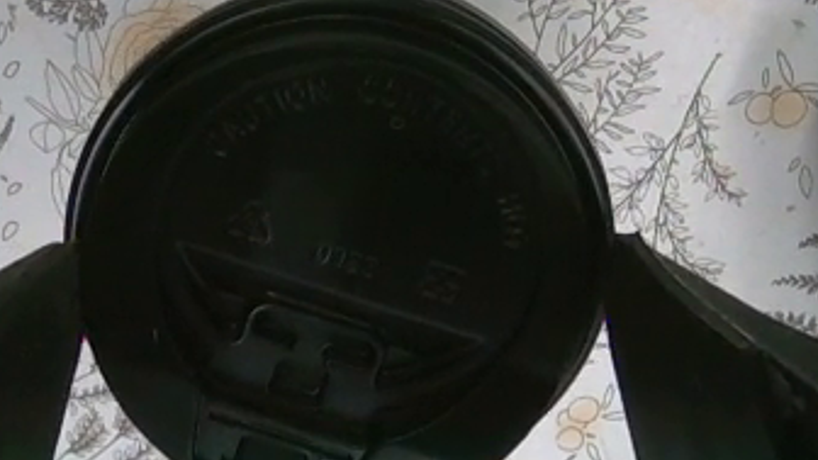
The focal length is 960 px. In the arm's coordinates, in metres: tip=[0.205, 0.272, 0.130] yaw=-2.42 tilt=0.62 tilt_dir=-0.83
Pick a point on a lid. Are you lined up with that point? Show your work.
Lid: at (339, 220)
Spot straight below the gripper: (345, 253)
Error right in the picture ≈ -0.001 m
Error up in the picture ≈ 0.005 m
Picture right, in the arm's axes = (cos(yaw), sin(yaw)) = (cos(-2.42), sin(-2.42)) = (-0.751, -0.661)
Picture up, in the arm's axes = (-sin(yaw), cos(yaw)) = (0.661, -0.751)
Move = error right × picture right + error up × picture up = -0.001 × (-0.751, -0.661) + 0.005 × (0.661, -0.751) = (0.004, -0.003) m
Target = tip + move = (0.205, 0.272) + (0.004, -0.003) = (0.209, 0.269) m
Distance to move = √(0.004² + (-0.003)²) = 0.005 m
Lined up (within 0.02 m)? 0.005 < 0.02, so yes
